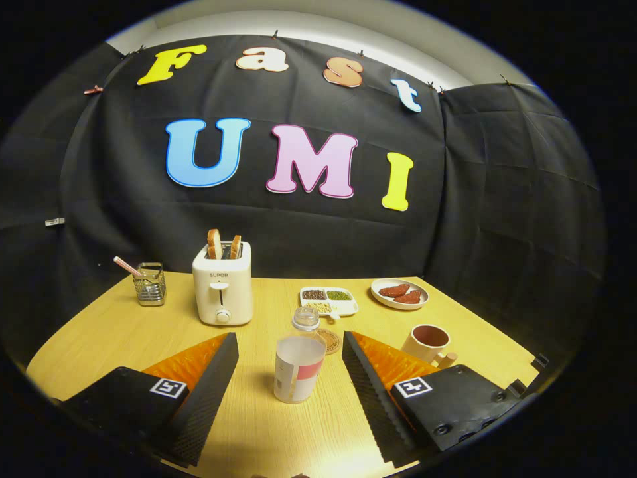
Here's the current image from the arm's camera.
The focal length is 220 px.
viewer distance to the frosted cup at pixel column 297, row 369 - 20cm.
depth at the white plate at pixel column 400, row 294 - 65cm.
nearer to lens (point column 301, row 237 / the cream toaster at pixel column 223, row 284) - The cream toaster at pixel column 223, row 284.
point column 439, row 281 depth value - 110cm.
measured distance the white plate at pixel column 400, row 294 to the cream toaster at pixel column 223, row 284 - 53cm.
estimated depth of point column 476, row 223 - 95cm.
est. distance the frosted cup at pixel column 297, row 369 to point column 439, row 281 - 117cm.
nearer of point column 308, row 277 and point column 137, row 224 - Point column 137, row 224.
